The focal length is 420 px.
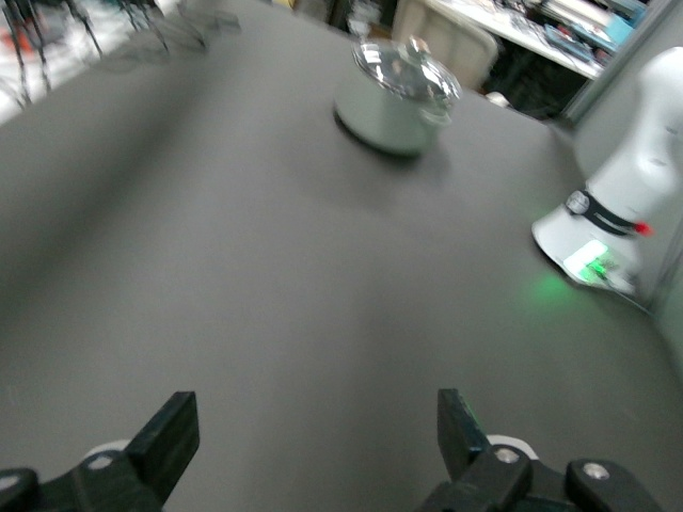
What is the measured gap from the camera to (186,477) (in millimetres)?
387

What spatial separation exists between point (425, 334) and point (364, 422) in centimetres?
17.3

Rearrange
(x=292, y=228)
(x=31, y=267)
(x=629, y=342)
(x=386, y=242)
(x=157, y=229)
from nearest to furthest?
(x=31, y=267)
(x=157, y=229)
(x=292, y=228)
(x=386, y=242)
(x=629, y=342)

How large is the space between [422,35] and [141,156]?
1302mm

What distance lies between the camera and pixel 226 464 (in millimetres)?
406

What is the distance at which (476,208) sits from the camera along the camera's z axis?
2.861ft

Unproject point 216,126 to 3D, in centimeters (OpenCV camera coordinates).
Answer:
(-23.2, -24.2, 74.3)

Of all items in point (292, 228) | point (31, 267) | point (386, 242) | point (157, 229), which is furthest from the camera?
point (386, 242)

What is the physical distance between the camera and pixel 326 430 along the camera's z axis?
46.2cm

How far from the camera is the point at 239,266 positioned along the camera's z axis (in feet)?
1.855

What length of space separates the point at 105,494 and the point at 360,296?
1.716ft

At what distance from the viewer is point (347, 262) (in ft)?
2.104

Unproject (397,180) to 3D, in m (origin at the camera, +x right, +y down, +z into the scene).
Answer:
(0.107, -0.161, 0.837)

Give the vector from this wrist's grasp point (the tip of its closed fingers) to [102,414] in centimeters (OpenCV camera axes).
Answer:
(-22.3, 8.6, 23.2)

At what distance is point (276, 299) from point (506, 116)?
3.495 ft

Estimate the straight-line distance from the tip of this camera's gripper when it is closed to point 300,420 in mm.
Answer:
319

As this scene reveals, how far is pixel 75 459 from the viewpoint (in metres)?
0.366

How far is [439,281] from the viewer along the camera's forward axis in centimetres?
68.6

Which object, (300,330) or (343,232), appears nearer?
(300,330)

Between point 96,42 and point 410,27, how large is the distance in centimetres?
117.9

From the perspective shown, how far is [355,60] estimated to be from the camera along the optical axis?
0.815m

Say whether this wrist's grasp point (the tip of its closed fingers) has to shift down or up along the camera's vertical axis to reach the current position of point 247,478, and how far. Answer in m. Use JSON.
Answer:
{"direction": "down", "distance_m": 0.152}

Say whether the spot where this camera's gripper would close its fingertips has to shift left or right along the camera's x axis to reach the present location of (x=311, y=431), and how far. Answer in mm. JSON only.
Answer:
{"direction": "left", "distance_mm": 27}

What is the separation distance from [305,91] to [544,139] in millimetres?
783

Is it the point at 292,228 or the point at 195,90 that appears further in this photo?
the point at 195,90

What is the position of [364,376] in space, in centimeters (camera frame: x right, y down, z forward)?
(2.5, 14.6, 52.3)

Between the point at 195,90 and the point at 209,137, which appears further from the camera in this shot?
the point at 195,90
